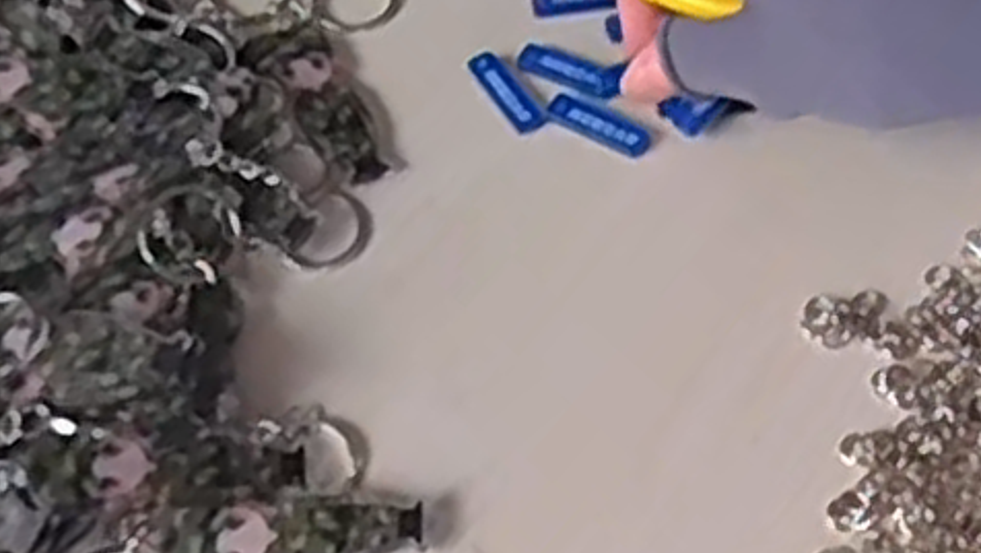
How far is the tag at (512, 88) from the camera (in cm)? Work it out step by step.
Endpoints: (478, 53), (538, 131)
True span ≈ 2.7 cm
Span in the image = √((538 - 478)² + (131 - 53)²) = 98 px
Focal length ≈ 1360 px
Depth = focal length · true span / span in the image = 1360 · 2.7 / 98 = 37.5 cm
